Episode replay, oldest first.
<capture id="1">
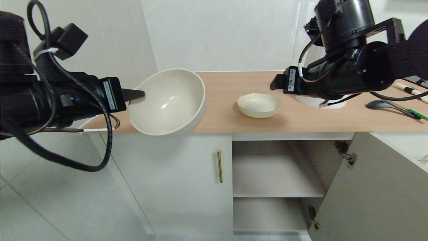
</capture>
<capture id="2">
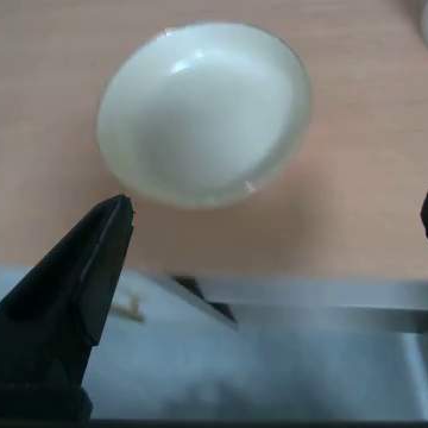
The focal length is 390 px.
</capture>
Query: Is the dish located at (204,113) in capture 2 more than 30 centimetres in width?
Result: No.
